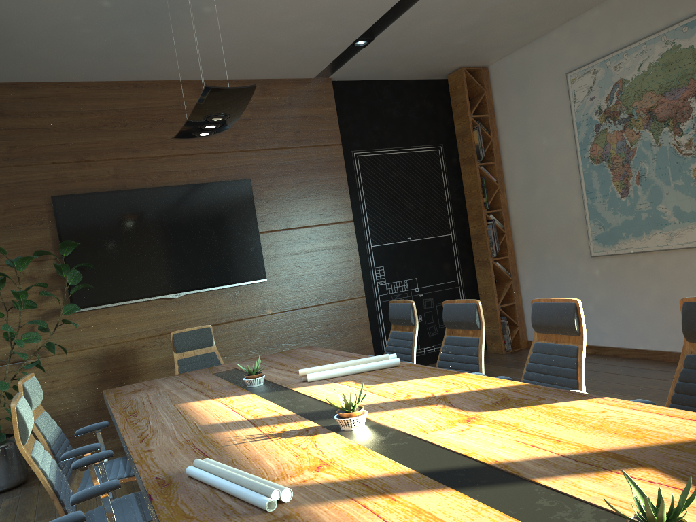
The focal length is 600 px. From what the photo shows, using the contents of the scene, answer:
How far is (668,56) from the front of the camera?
560 centimetres

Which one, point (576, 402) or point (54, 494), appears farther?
point (54, 494)

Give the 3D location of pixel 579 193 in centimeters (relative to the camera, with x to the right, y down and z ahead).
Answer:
(262, -108, 682)

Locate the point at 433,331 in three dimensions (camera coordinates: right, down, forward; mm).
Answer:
(1121, 559, 7910)

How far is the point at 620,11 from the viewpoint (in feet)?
19.6

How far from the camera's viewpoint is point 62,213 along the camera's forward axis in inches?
233

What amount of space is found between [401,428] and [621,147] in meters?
4.97

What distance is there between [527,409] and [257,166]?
16.6ft

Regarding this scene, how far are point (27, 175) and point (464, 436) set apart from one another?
5314 mm

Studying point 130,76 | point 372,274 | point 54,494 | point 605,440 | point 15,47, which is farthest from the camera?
point 372,274

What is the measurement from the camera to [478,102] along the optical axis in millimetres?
7711

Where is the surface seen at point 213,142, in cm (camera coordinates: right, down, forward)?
(-148, -161, 664)

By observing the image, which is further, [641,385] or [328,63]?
[328,63]

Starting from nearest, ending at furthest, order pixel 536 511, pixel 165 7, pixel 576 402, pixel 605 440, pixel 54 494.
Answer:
pixel 536 511 < pixel 605 440 < pixel 576 402 < pixel 54 494 < pixel 165 7

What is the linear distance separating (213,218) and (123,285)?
1178mm

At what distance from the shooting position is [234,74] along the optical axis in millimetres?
6588

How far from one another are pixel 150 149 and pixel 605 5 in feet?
16.1

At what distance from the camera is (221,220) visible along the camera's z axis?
658 cm

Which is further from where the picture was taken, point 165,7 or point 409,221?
point 409,221

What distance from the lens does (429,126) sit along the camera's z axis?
7.96 m

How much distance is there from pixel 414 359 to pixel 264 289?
262cm

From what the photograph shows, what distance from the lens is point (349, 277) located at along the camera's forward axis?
24.0ft

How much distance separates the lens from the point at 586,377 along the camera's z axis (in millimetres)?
5979
